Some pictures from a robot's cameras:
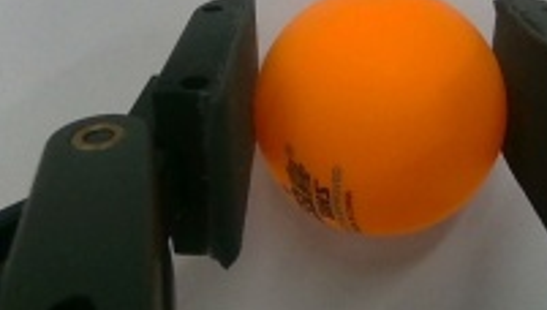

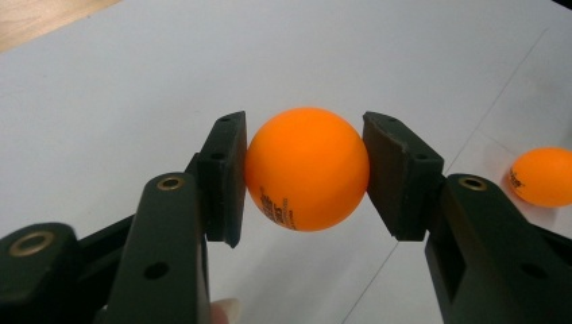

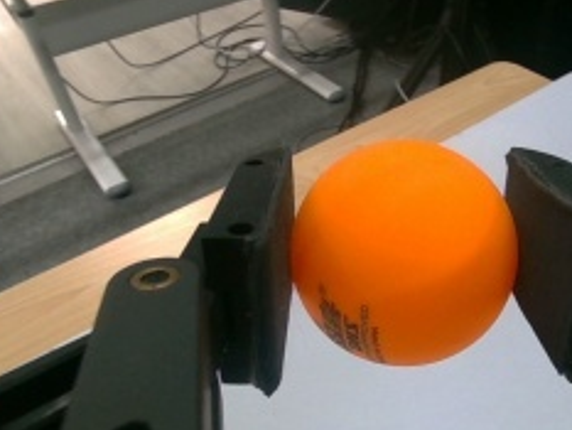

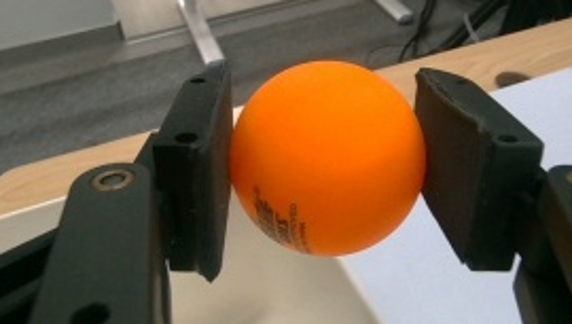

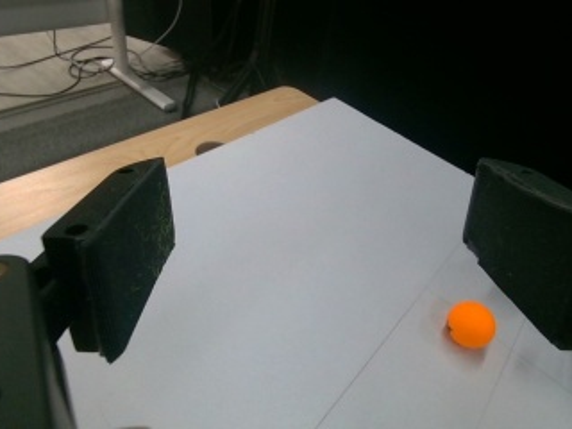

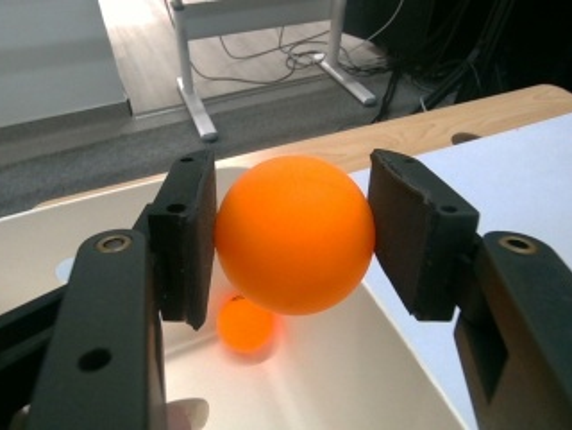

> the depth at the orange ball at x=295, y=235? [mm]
100
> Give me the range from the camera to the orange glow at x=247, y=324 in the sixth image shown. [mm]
273
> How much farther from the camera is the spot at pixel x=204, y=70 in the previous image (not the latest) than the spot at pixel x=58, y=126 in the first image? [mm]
1886
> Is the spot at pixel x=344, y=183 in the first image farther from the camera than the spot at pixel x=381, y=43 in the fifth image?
No
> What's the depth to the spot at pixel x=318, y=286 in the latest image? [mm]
104
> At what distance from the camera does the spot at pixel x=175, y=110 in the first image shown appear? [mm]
76
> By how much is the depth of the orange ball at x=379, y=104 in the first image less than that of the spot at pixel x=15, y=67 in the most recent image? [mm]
1302
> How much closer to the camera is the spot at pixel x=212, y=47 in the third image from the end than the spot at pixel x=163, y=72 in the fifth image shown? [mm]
435
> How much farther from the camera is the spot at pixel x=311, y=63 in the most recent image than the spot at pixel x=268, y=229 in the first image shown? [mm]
2049
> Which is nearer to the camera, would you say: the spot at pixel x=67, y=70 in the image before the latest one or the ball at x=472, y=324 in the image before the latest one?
ball at x=472, y=324 in the image before the latest one
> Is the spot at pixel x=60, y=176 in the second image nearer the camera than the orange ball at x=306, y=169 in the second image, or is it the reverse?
orange ball at x=306, y=169 in the second image
